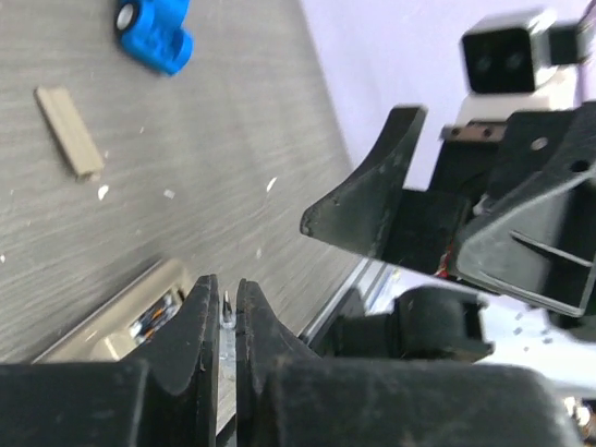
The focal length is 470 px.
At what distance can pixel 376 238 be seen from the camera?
0.969ft

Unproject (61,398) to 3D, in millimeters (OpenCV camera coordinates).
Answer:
(-16, 12, 31)

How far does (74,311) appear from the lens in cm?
25.0

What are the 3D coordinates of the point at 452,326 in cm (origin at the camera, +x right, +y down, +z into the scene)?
(14.4, 9.7, 46.4)

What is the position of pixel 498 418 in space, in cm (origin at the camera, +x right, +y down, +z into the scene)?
(1.4, 1.3, 3.4)

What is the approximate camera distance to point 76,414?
0.03 meters

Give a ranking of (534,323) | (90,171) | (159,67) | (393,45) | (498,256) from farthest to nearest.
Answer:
1. (393,45)
2. (534,323)
3. (159,67)
4. (90,171)
5. (498,256)

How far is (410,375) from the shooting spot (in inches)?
1.38

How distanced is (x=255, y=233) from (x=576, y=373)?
13.07 inches

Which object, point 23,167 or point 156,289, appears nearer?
point 23,167

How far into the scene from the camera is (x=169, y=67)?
354 millimetres

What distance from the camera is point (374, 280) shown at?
2.325 feet

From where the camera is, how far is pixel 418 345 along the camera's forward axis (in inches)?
18.17

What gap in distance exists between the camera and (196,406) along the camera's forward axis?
0.08 metres

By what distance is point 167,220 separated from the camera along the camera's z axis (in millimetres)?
339

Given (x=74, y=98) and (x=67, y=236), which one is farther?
(x=74, y=98)

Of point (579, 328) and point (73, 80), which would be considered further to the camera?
point (579, 328)

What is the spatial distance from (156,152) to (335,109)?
1.490 ft

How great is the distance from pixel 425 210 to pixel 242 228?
186 millimetres

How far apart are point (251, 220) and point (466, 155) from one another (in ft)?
0.69

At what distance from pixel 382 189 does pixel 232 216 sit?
16.9 cm

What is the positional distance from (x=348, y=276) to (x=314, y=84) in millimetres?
279

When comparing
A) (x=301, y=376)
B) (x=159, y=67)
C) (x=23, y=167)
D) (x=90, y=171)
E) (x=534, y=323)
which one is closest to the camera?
(x=301, y=376)
